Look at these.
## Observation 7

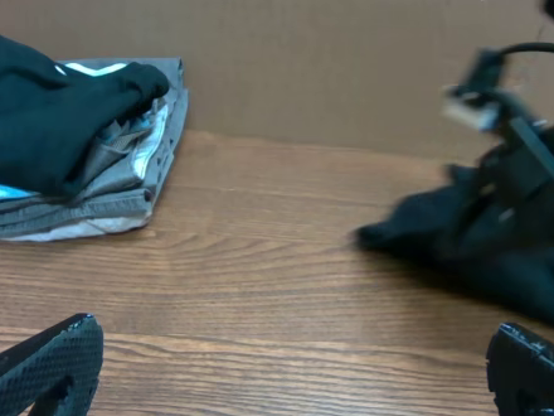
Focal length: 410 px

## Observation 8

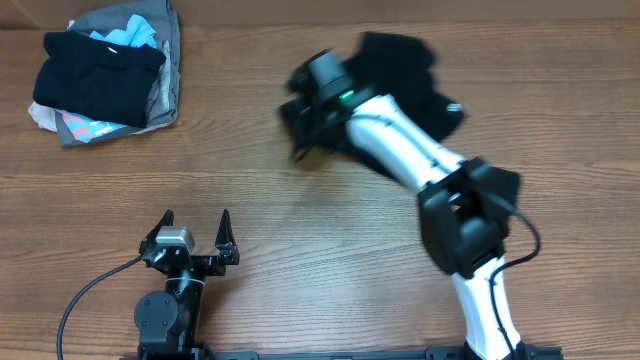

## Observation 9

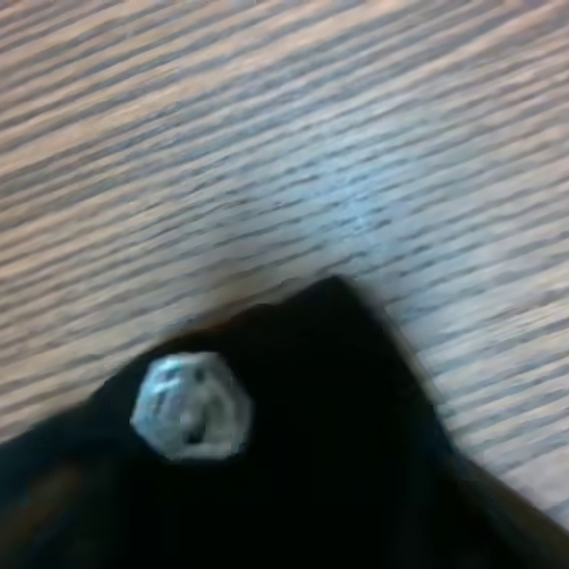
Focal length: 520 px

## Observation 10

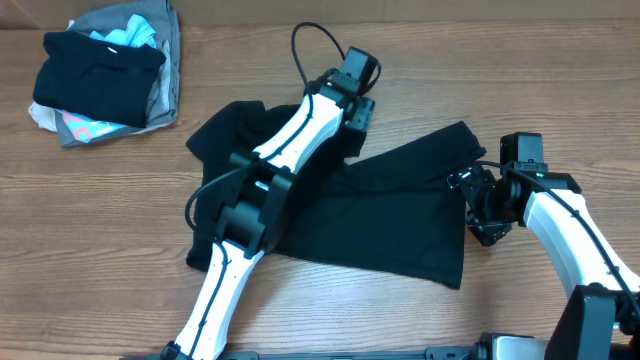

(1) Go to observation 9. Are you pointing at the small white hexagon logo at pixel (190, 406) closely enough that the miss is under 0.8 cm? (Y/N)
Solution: N
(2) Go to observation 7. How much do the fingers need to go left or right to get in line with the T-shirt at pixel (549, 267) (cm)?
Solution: 22.7 cm to the right, roughly.
